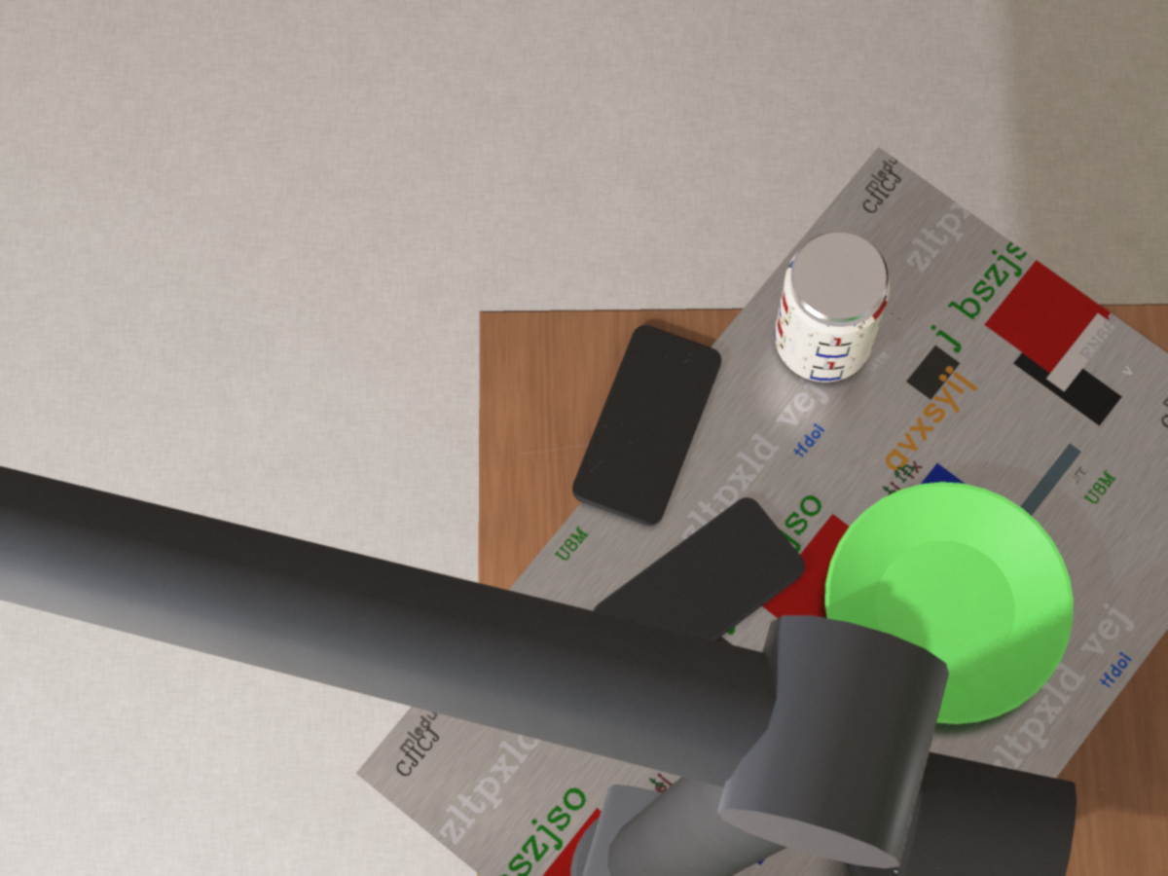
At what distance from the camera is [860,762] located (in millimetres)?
1033

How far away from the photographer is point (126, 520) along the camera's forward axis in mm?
1134

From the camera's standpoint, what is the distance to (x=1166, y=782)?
1.774 meters

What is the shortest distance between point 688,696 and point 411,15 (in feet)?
5.965

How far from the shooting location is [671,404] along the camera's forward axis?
73.02 inches

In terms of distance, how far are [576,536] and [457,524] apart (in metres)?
0.757

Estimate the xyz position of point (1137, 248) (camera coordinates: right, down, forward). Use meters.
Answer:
(0.617, -0.211, 2.667)

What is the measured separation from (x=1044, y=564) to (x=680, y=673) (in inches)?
31.47

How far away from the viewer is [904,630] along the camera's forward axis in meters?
1.805

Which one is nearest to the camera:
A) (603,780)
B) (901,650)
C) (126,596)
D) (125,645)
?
(901,650)

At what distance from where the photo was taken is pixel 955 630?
180.4 cm

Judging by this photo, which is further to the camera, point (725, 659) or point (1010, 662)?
point (1010, 662)

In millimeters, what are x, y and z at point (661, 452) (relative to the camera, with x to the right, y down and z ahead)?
(60, 11, 1843)

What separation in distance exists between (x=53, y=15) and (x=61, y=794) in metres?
0.903

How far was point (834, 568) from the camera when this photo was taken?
1.798 meters

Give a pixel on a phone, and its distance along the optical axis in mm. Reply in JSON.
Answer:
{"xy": [711, 575], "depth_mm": 1814}

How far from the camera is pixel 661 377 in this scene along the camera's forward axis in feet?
6.107

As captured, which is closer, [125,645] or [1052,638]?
[1052,638]
